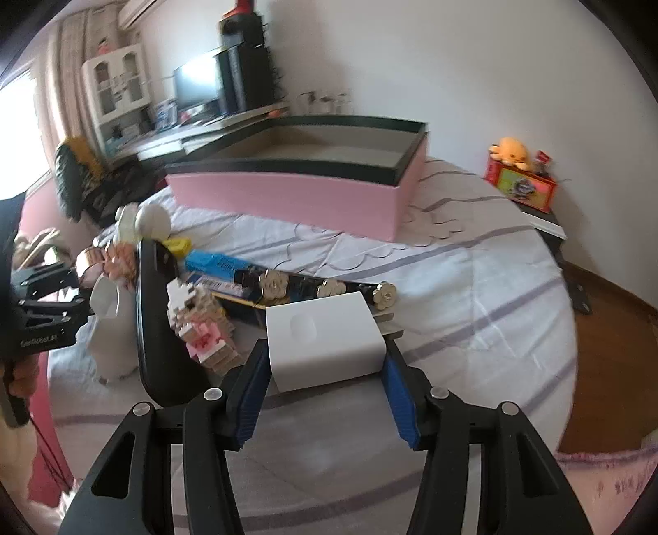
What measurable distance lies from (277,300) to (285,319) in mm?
28

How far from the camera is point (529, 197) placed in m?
0.792

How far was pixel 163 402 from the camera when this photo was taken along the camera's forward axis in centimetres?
7.8

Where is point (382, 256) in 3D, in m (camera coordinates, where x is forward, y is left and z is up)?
(0.178, -0.042, 0.018)

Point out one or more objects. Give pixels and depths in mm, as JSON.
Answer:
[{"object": "flower-studded strap", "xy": [324, 288], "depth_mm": 134}, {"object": "pink box", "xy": [288, 198], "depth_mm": 204}, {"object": "white rectangular block", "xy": [321, 337], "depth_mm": 102}, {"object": "table", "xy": [473, 288], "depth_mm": 147}, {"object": "black remote", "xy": [157, 312], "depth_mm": 108}]

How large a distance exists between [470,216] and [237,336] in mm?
223

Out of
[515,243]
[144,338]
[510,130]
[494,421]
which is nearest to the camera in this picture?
[494,421]

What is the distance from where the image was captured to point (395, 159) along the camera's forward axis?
0.318 m

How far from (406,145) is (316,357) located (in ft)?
1.142

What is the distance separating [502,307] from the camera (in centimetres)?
13.3

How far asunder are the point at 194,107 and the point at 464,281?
6.028ft

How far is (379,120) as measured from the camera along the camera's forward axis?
0.318m

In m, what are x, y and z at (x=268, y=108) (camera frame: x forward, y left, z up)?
(1.060, 0.285, 0.889)

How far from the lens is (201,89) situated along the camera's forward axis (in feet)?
3.624

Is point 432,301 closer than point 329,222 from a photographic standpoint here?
Yes

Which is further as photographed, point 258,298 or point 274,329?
point 258,298

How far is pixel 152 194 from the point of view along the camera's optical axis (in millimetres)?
1517

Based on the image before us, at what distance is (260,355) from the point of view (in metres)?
0.096
